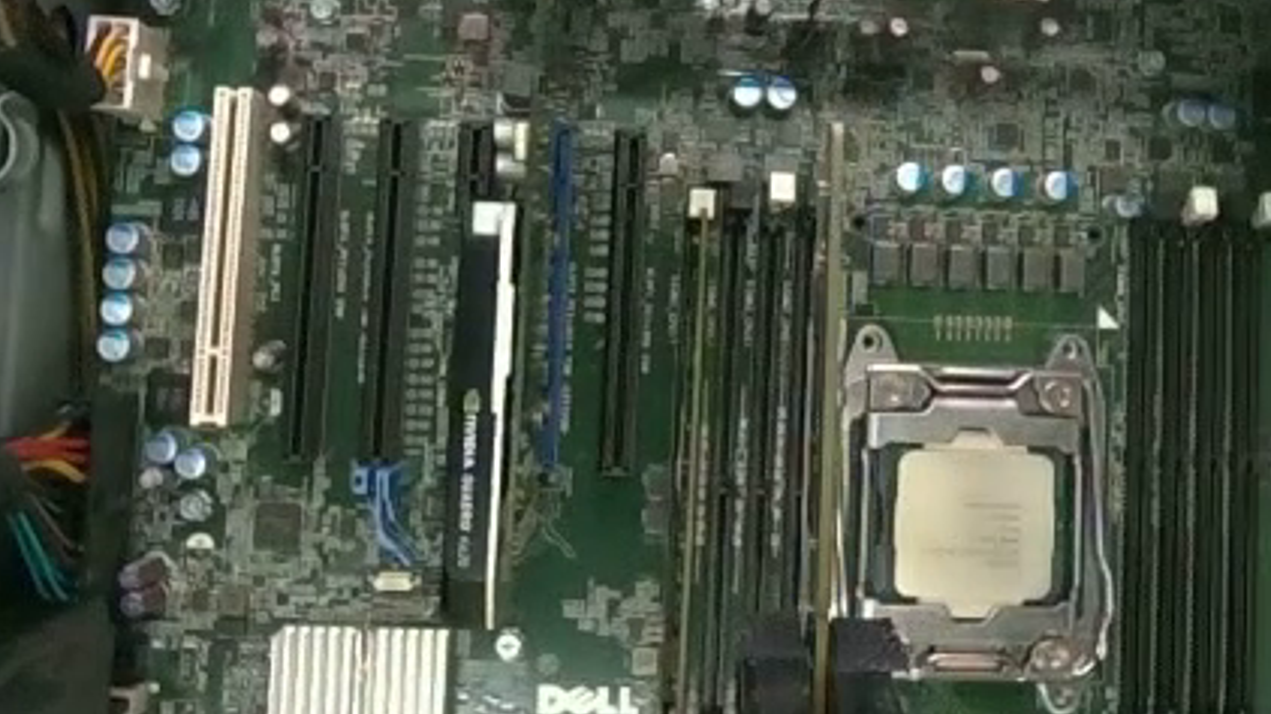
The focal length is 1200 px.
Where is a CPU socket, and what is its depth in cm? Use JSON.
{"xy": [974, 513], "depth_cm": 31.8}
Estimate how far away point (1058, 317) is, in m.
0.33
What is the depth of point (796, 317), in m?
0.32
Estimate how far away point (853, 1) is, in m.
0.33
